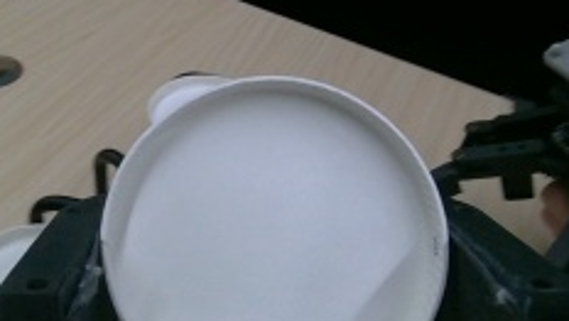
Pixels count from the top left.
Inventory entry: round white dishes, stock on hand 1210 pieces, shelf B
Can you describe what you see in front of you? A large round white dish-like object fills the middle of the view, with dark gripper parts on both sides of it. Behind it is a pale wood-grain table with another white object partly hidden, and the area past the table edge is dark. At the right there is a black mechanical device and part of what looks like a hand.
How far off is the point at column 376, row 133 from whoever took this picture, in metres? 0.089 meters from the camera.
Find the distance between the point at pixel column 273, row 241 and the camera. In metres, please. Around 0.086 meters.
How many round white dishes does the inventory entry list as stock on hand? The entry lists 1210 pieces in stock.
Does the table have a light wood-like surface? Yes, the tabletop has a light wood-like surface.
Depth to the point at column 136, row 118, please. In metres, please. I'd estimate 0.431 meters.
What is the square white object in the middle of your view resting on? It's round, not square.
